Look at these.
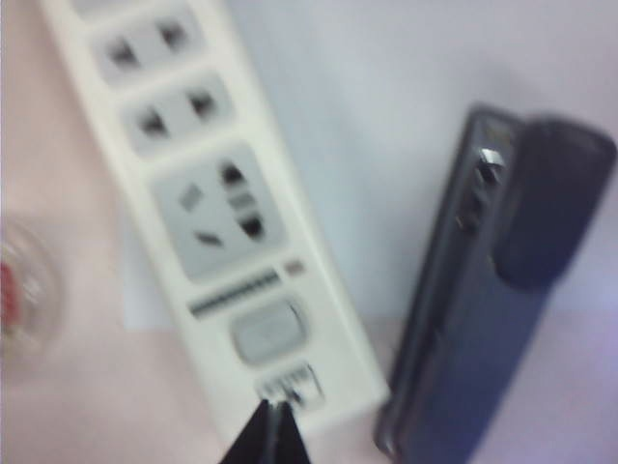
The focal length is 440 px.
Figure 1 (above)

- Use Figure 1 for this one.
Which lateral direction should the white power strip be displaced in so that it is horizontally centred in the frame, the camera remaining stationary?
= right
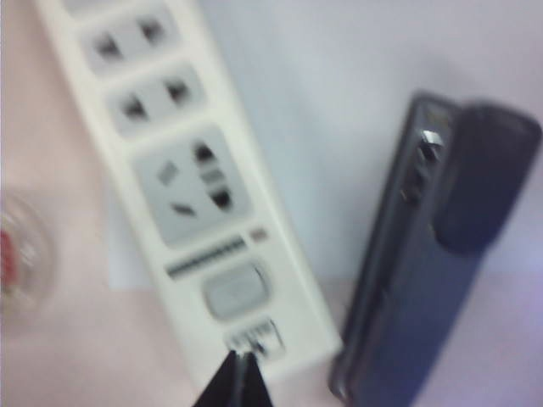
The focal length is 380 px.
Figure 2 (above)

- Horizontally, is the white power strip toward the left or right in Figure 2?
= left
